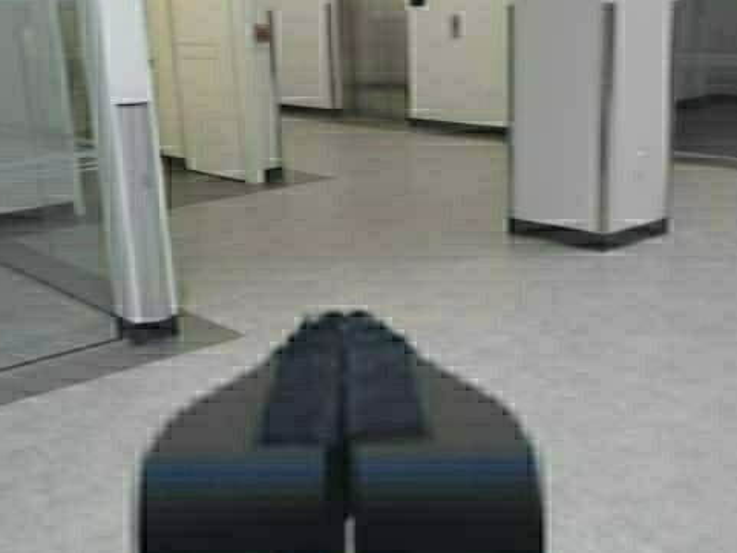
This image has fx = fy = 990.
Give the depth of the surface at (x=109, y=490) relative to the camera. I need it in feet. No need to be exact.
9
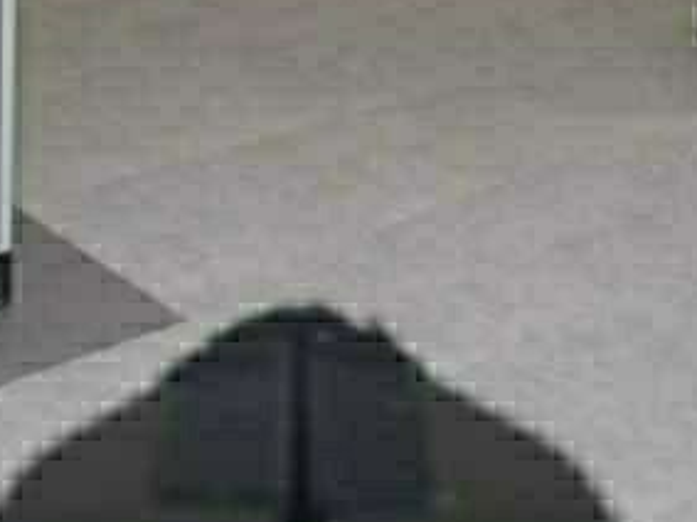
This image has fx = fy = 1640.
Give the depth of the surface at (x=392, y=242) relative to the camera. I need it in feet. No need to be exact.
9
